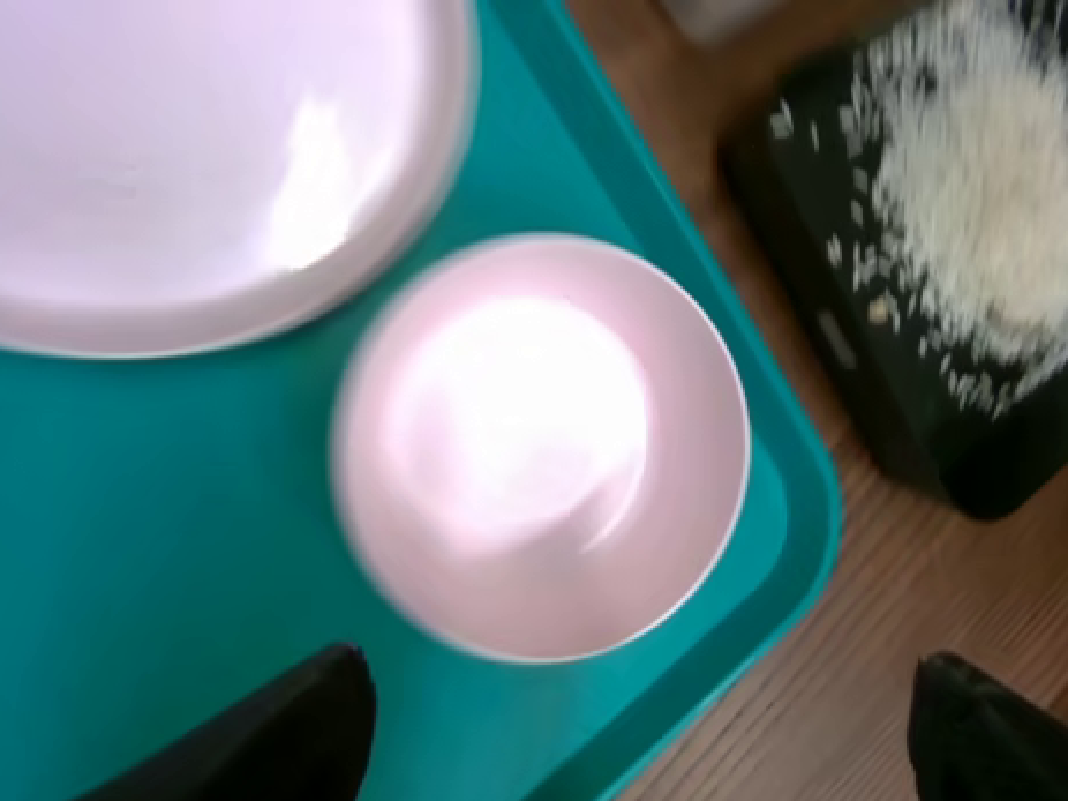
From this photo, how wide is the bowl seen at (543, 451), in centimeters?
My estimate is 13 centimeters.
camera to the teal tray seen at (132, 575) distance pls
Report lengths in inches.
That's 8 inches.
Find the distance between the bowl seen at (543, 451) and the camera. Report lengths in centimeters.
That's 24 centimeters.
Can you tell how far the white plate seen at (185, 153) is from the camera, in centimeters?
I'd estimate 21 centimeters.
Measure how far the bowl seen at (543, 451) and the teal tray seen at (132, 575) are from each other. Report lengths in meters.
roughly 0.12 meters
